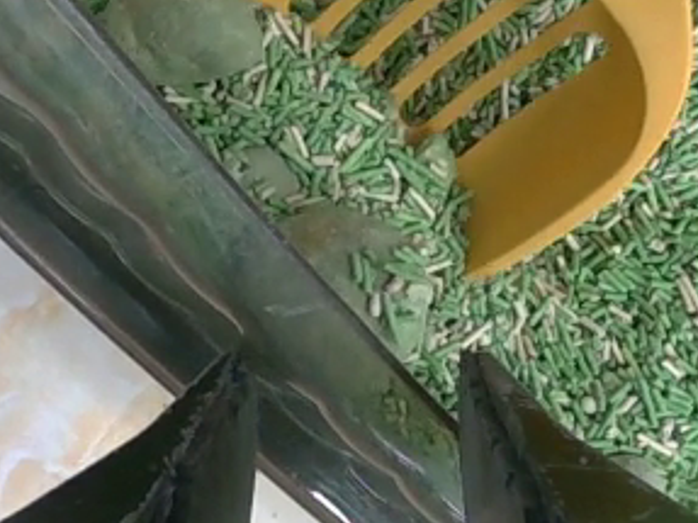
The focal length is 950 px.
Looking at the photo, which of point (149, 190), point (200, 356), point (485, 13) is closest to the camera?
point (149, 190)

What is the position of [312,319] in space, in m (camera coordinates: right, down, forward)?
(-0.005, 0.008, 0.134)

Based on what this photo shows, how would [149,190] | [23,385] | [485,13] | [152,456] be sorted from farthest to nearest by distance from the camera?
[23,385] → [485,13] → [149,190] → [152,456]

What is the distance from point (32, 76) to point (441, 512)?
9.0 cm

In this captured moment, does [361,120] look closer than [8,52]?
No

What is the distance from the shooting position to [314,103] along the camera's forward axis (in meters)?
0.192

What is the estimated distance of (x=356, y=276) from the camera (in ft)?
0.610

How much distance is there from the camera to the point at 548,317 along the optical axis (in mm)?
205

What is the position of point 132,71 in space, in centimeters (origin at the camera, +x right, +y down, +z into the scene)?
(-2.7, -2.3, 11.7)

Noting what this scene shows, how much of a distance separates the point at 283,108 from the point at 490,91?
1.71 inches

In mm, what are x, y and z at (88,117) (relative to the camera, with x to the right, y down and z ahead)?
(-33, -18, 120)

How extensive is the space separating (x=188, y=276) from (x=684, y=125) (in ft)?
0.396

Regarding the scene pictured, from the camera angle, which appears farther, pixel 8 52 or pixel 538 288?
pixel 538 288

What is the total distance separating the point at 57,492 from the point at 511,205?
0.384ft

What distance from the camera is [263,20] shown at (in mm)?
189

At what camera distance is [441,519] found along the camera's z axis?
154mm

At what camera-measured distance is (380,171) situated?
7.72 inches

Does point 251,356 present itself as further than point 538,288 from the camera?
No

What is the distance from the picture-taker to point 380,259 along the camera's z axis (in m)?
0.189

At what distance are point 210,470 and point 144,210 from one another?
0.041 meters

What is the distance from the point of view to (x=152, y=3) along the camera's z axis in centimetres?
17.9

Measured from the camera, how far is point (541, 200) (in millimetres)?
179

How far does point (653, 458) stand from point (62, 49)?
0.486 ft
